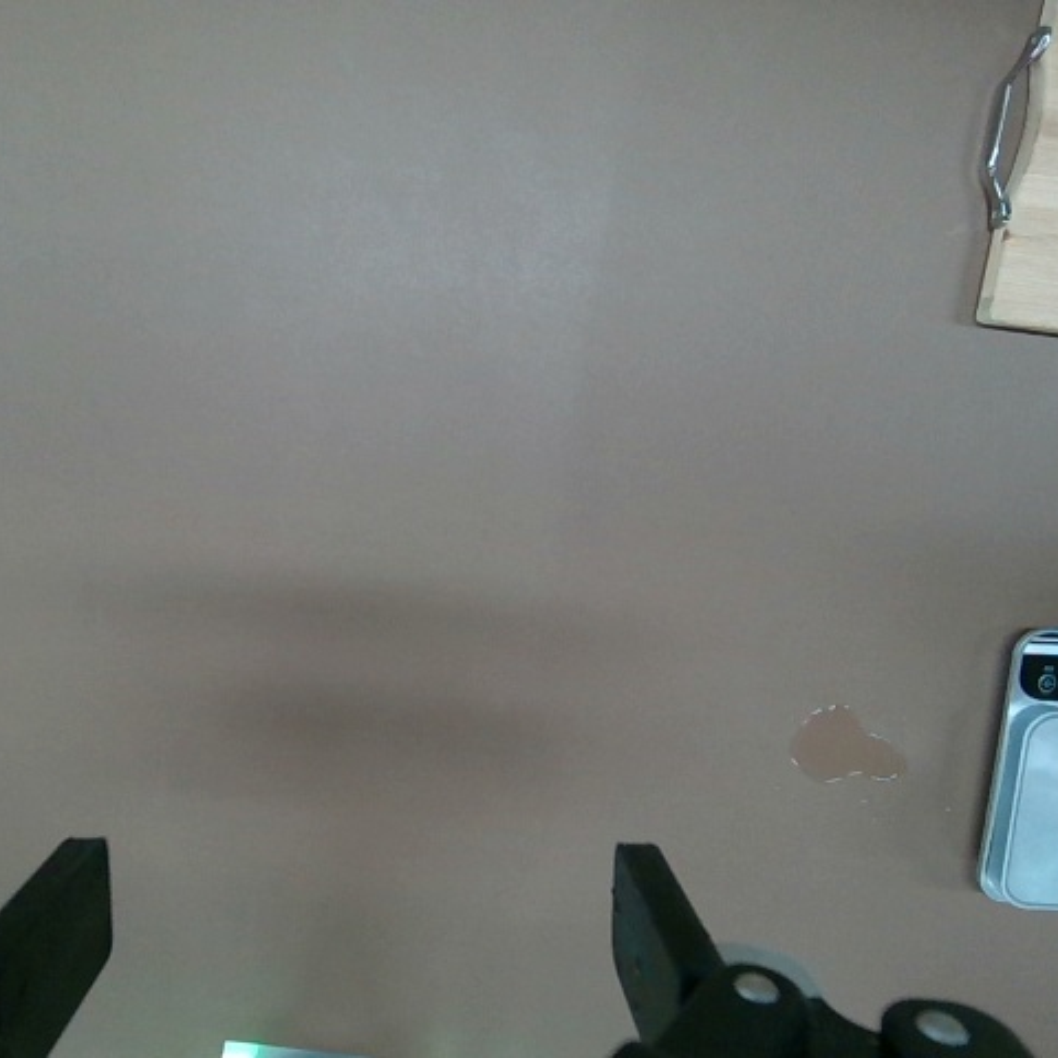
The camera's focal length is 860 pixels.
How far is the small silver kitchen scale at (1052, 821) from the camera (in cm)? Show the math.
Physical size ≈ 19.6 cm
Edge pixels: (1048, 631), (1048, 909)
Apparent size = 909 - 631 = 278 px
Distance = focal length * physical size / apparent size = 860 * 19.6 / 278 = 60.6 cm
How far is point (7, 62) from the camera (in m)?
0.53
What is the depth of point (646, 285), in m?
0.56
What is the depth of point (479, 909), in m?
0.63
